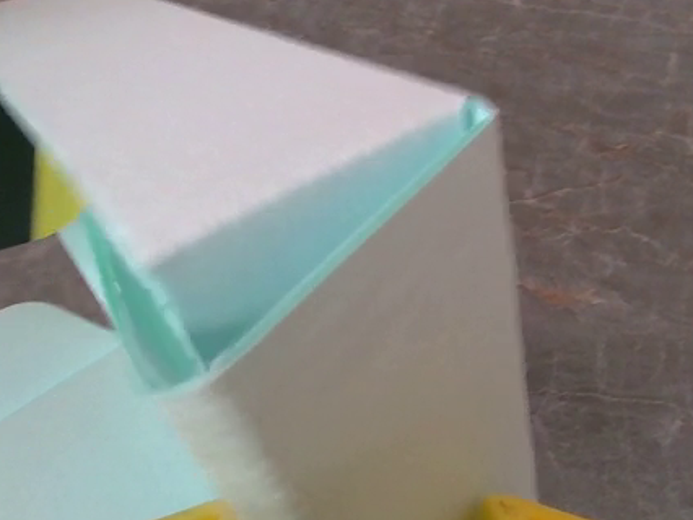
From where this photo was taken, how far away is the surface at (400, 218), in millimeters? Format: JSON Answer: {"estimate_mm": 61}
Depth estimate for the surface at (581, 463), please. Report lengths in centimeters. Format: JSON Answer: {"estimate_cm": 25}
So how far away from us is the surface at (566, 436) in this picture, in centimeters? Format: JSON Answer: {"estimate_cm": 25}
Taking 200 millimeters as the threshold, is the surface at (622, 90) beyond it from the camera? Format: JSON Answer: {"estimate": true}
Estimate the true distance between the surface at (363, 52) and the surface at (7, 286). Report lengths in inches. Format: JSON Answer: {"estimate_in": 10}
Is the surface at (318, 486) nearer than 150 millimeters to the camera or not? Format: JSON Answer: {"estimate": true}
